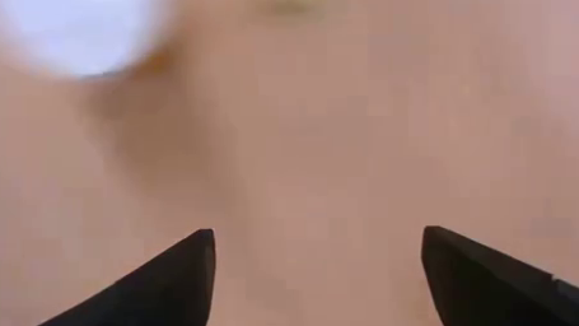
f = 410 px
1. how far away is pixel (160,96) from the camera in this shot
Report lengths in centimetres.
19.4cm
2. How far back from the lens is pixel (208,152)? Report lengths in centimetres.
20.1cm
3. How far away does pixel (286,247) sit from the point where this was shot? Report lengths in centimetres.
21.4cm
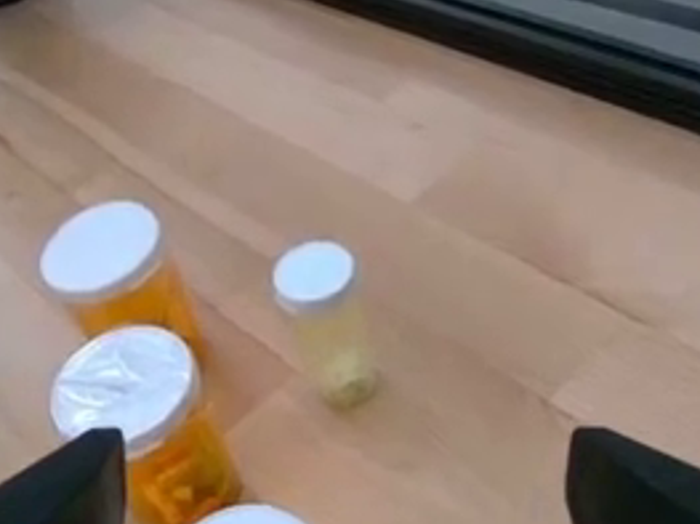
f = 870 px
4. how far away is pixel (208,200) from the camera in this shot
Report lengths in centimetres.
43.8cm
5. How far back from the lens is pixel (59,171)? Report lengths in centimetres.
48.4cm
6. How far away does pixel (46,410) sit from the point where this was shot? Report lengths in centimetres.
35.3cm
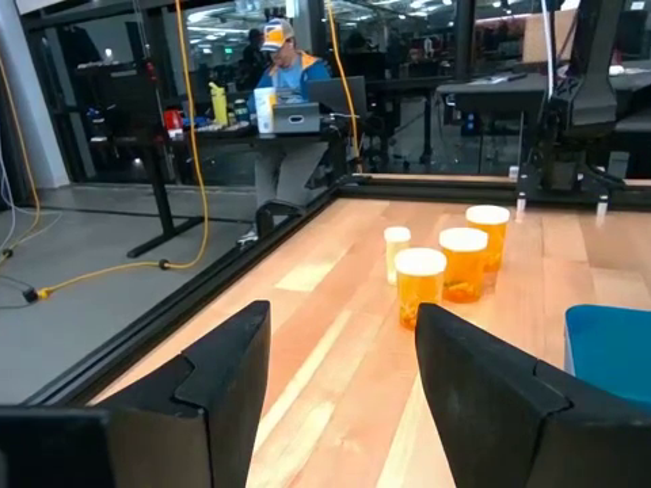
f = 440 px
7. how far away is pixel (219,122) from the camera in this shot
Report lengths in centimetres.
238.3cm
8. How far back from the lens is pixel (60,103)? Report lengths in centimetres.
402.9cm
9. How far away does pixel (239,210) sit from the point where this was shot? Report lengths in centimetres.
354.5cm
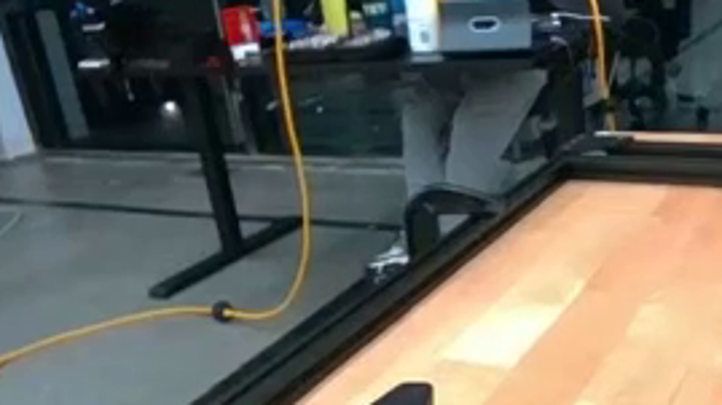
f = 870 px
10. how far away is pixel (143,60) from the camera in this shot
Report lengths in centimetres.
272.8cm
11. How far back from the lens is pixel (538,33)? Report lengths in centimetres.
218.8cm
12. How far away does pixel (143,36) sit from the point where this was shot? Report lengths in centimetres.
270.0cm
